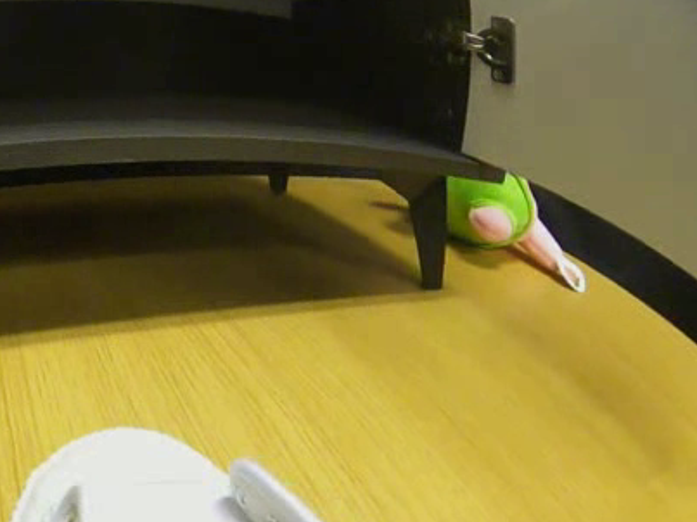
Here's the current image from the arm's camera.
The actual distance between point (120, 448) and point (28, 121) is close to 7.9 inches.
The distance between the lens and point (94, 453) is 6.5 inches.
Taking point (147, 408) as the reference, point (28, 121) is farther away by 1.5 inches.
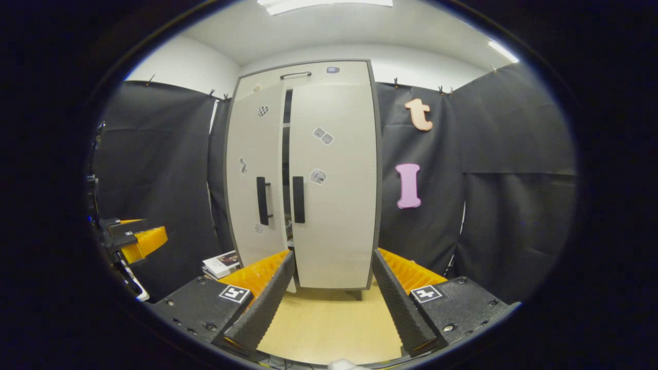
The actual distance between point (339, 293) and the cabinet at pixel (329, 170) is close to 23.9 inches.
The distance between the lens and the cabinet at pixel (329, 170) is 17.8 inches.
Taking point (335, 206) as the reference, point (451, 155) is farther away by 17.1 inches.
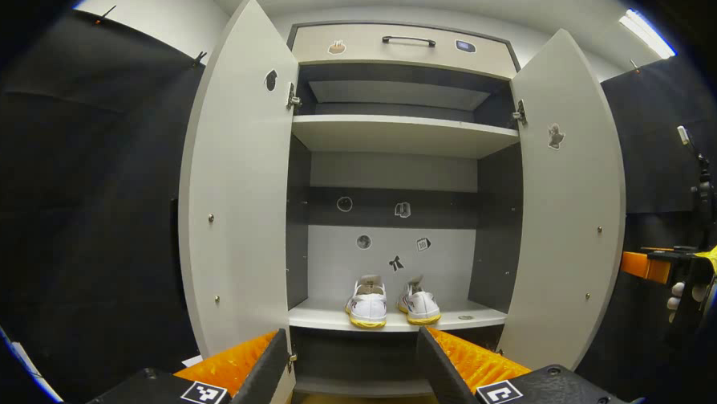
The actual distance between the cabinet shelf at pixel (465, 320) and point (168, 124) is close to 43.8 inches.
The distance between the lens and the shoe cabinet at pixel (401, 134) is 20.2 inches.
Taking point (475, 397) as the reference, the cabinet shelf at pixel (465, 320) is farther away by 13.3 inches.
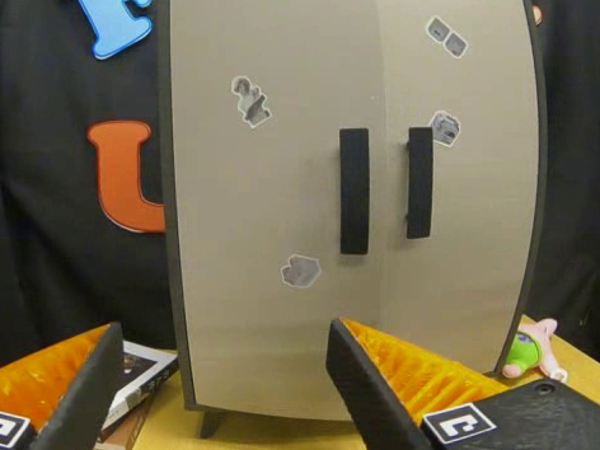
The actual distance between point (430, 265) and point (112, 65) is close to 32.8 inches.
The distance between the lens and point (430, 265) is 18.2 inches.
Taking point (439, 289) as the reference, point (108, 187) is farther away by 15.7 inches.
